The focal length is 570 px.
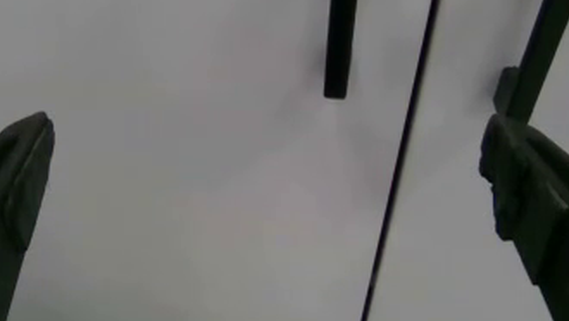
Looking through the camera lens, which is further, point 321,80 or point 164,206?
point 164,206

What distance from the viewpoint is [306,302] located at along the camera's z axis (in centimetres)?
41.6

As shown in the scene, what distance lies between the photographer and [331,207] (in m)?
0.352

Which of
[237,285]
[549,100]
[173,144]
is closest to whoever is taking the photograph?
[549,100]

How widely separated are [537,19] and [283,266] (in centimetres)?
23.2

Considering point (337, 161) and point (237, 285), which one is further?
point (237, 285)

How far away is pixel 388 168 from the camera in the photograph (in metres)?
0.323

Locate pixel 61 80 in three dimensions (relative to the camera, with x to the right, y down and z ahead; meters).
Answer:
(-0.130, -0.047, 0.315)

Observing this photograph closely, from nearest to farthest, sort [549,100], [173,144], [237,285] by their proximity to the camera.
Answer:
[549,100]
[173,144]
[237,285]

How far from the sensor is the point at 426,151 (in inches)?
12.13

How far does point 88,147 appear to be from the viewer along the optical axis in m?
0.347

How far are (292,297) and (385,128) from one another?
0.553 feet

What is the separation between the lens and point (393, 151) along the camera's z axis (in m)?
0.316

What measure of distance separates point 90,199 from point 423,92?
232 mm

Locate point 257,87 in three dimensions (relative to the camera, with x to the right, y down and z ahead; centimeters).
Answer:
(-1.5, -3.9, 30.1)

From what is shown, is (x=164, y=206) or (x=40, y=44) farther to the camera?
(x=164, y=206)

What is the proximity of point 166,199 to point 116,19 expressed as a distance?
131mm

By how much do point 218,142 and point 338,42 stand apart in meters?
0.108

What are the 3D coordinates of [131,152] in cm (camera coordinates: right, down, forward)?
(-9.6, -0.5, 34.6)

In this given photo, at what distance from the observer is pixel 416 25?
263 millimetres

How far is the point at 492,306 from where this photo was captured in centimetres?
37.8

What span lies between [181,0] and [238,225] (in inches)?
6.35

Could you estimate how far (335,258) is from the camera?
0.382 meters
